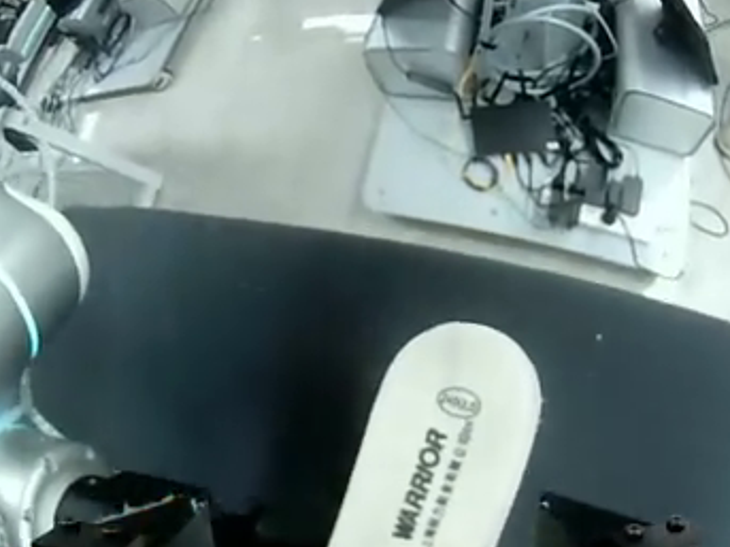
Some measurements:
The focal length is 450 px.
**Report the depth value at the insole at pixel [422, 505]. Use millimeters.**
165 millimeters, roughly.

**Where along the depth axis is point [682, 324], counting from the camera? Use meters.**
0.288 meters or so.

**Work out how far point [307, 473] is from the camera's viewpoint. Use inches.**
14.1 inches from the camera.

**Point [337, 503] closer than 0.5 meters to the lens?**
yes

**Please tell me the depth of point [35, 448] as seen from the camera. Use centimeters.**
Roughly 20.1 centimeters from the viewpoint.

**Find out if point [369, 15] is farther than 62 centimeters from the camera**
yes

